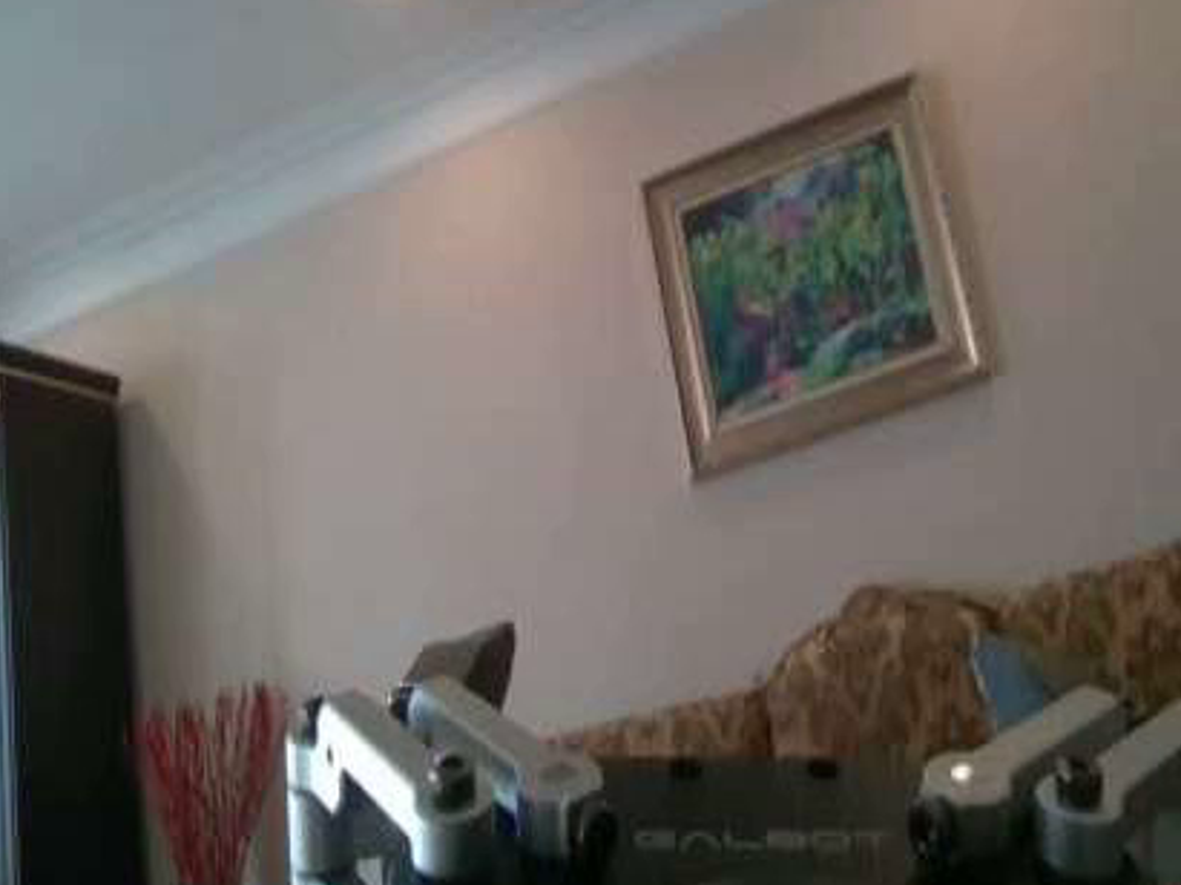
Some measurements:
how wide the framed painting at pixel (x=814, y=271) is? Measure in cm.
approx. 79.1 centimeters
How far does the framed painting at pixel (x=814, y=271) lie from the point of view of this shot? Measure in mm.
approx. 2541 millimeters
